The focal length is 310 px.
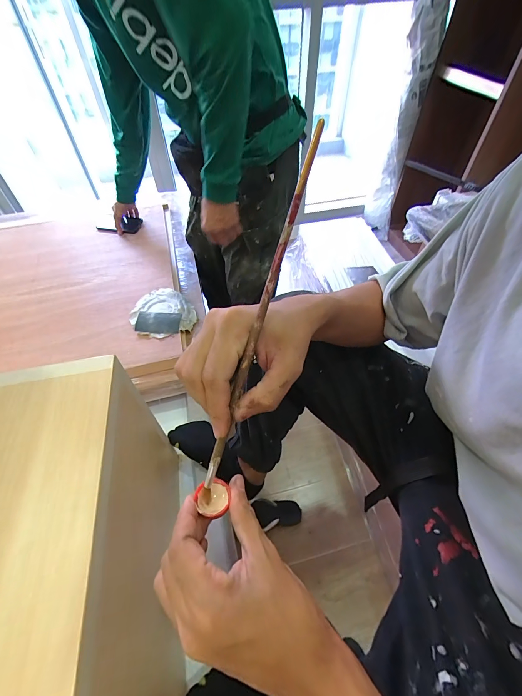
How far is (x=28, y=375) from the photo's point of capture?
1.435ft

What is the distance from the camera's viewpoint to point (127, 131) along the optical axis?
2.917 ft

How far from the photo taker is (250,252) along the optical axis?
2.691 feet

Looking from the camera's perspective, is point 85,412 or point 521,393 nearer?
point 521,393

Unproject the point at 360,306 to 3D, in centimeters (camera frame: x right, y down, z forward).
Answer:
(12.1, -5.1, 37.5)

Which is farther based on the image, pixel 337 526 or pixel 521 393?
pixel 337 526

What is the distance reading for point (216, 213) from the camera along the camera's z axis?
0.67m

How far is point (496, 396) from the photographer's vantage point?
0.832 ft

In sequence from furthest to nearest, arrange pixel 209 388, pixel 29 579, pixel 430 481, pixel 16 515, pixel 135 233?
pixel 135 233 > pixel 430 481 > pixel 16 515 > pixel 29 579 > pixel 209 388

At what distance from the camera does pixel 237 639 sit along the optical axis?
186 mm

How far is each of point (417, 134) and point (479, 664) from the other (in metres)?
2.15

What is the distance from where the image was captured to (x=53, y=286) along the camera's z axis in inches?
37.93

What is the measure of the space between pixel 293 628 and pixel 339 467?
0.96m

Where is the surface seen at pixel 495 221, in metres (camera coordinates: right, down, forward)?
(0.201, -0.108, 0.265)

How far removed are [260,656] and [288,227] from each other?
0.898ft

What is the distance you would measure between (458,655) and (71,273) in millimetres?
1198

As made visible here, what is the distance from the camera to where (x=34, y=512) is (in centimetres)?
32.6

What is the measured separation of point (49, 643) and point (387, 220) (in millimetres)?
2289

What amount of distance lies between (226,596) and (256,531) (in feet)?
0.17

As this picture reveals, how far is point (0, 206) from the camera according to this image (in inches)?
59.76

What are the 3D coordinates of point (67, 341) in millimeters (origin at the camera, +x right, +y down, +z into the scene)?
(-522, -18, 832)

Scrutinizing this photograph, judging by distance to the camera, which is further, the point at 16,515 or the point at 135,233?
the point at 135,233

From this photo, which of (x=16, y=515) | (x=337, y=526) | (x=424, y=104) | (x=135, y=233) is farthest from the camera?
(x=424, y=104)
